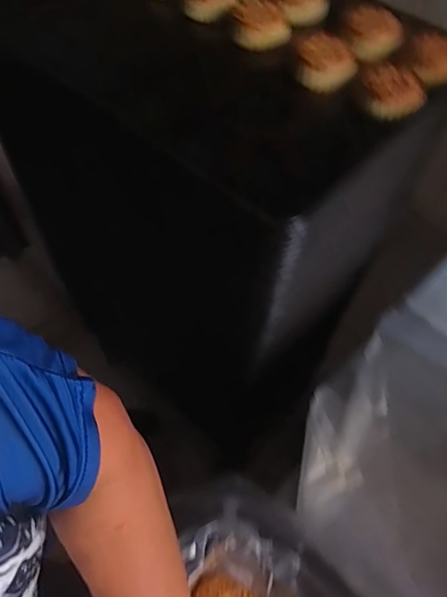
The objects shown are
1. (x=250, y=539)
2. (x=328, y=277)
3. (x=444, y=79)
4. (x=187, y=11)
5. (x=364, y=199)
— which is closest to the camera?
(x=250, y=539)

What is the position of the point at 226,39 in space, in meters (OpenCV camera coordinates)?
(0.005, -0.354, 0.616)

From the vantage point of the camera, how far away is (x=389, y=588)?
48.8cm

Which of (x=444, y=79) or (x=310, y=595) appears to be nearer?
(x=310, y=595)

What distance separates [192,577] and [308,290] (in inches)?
23.45

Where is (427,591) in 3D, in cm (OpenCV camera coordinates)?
(23.7, 34.2, 48.6)

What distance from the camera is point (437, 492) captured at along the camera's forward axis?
568 millimetres

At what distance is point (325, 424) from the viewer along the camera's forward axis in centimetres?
58.9

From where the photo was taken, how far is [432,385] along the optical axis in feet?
2.107

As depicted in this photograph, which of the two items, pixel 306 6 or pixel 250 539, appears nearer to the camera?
pixel 250 539

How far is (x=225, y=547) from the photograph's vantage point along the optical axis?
17.79 inches

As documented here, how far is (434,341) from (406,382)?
7.9cm

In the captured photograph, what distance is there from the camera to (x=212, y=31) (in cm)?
61.8

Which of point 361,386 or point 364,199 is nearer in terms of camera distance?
point 361,386

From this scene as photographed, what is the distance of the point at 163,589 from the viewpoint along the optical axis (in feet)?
0.971

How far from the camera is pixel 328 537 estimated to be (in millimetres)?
517

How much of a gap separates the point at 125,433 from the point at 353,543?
38.1 cm

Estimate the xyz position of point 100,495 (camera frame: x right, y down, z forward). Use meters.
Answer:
(-0.079, 0.128, 0.279)

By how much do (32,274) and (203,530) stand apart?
1444 millimetres

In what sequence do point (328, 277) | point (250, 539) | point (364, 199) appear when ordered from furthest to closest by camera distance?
point (328, 277) > point (364, 199) > point (250, 539)

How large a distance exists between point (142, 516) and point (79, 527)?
4.1cm

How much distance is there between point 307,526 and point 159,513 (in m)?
0.280

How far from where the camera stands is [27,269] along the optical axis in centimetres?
166.2
